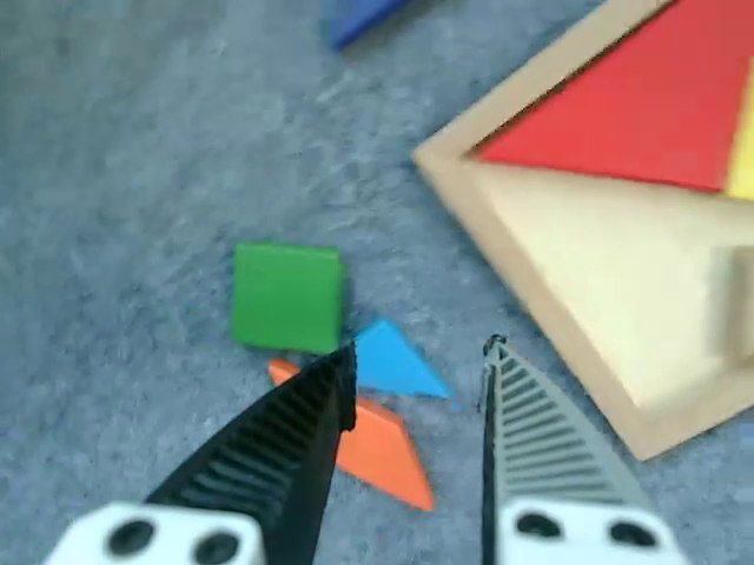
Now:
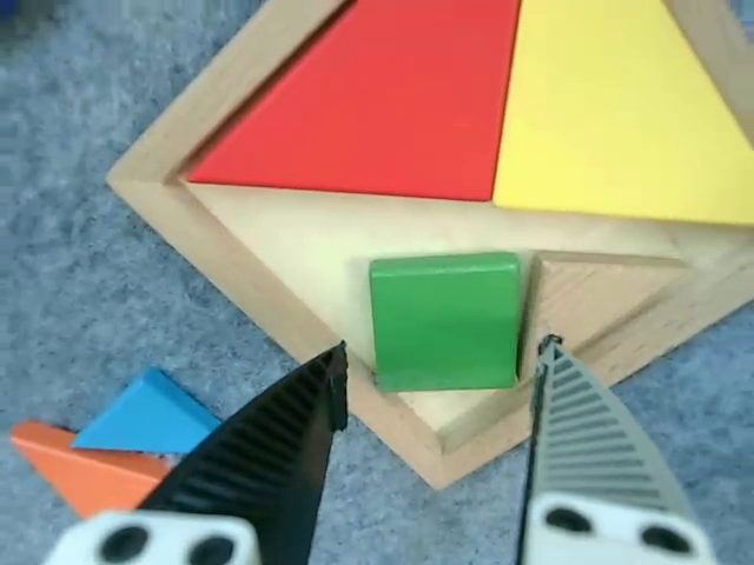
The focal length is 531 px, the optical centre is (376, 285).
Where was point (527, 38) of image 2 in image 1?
out of view
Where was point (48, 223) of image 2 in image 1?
[344, 190]
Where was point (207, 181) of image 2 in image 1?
[492, 160]
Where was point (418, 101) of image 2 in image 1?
[674, 106]
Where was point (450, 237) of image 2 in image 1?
[676, 222]
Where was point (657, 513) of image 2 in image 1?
on the gripper
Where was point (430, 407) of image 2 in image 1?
[637, 381]
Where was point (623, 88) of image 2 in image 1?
out of view
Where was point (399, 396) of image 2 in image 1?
[612, 366]
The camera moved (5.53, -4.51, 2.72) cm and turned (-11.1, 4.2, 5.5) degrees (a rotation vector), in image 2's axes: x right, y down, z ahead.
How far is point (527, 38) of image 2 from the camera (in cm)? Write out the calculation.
Same point in image 1: out of view, so can't triangulate
Depth ≈ 10.5 cm
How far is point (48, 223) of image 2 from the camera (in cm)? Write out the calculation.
Same point in image 1: (344, 190)
Lens distortion: small
With the camera's turn undone = (344, 190) rotated by (11.1, -4.2, -5.5) degrees = (287, 83)
Disparity in x = 287 − 48 = 239 px
Pixels from centre = 287 − 376 = -89 px
Depth = (focal length × move right − pixels from centre × move ahead) / disparity = (531 × 5.53 − (-89) × 2.72) / 239 = (2936.43 − (-242.08)) / 239 = 3178.51 / 239 = 13.3 cm
